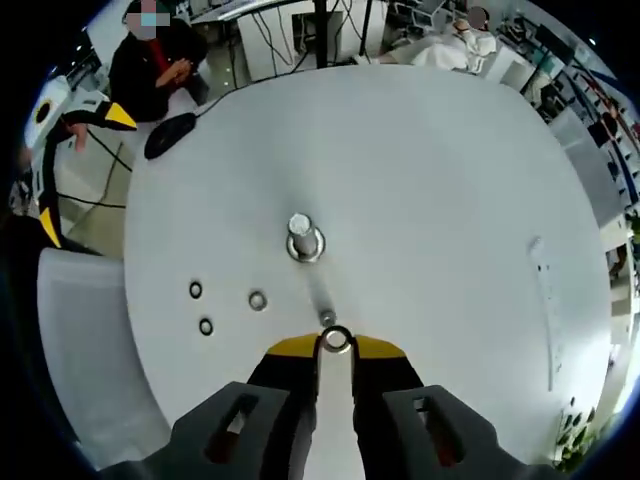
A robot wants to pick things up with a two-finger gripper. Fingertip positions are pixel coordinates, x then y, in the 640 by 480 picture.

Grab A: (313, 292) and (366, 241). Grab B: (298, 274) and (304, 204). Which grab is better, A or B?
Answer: B

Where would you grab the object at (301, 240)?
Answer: [[283, 246], [324, 230]]

